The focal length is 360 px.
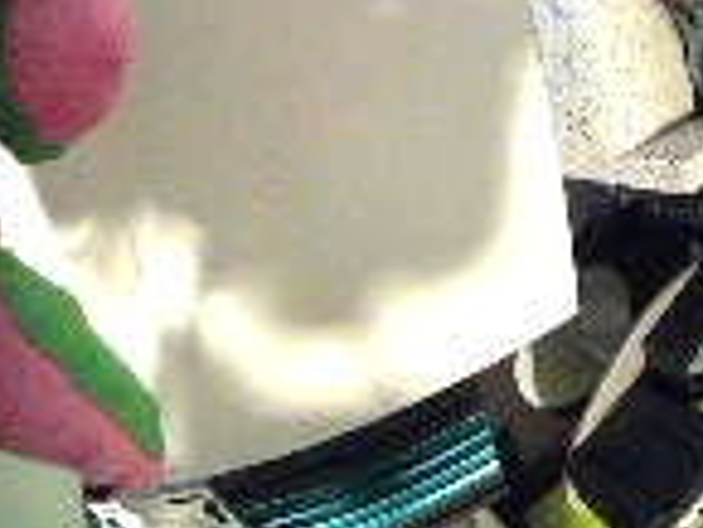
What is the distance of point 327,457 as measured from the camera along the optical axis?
0.299 metres

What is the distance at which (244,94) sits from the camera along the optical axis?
16.5 centimetres

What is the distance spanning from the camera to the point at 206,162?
0.172 metres

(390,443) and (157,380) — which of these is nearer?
(157,380)

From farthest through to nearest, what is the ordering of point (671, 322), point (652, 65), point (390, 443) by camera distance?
point (671, 322) > point (652, 65) > point (390, 443)

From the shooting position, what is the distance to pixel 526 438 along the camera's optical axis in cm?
142.9

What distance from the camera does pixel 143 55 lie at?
15.0cm

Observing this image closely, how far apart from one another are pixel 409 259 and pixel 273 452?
0.151 meters

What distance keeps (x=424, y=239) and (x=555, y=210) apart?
9.9 centimetres

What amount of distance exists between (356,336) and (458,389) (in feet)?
0.452

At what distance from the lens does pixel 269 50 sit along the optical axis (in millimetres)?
160

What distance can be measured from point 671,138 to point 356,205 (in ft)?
2.628

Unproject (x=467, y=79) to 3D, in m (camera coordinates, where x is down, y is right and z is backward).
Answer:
(-0.104, 0.063, -0.181)

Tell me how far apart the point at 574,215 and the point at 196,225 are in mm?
1334

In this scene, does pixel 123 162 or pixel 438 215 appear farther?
pixel 438 215

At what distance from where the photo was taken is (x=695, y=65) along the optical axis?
536 millimetres

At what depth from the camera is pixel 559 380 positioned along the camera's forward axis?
1.342 m

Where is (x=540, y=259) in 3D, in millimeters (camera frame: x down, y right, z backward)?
(1, 127, -230)

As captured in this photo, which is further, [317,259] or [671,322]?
[671,322]

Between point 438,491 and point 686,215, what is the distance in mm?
1365

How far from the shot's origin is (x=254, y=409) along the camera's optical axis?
0.720 feet

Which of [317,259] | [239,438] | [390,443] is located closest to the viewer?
[317,259]

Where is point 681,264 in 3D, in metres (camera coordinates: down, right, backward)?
(0.090, 1.440, -1.221)
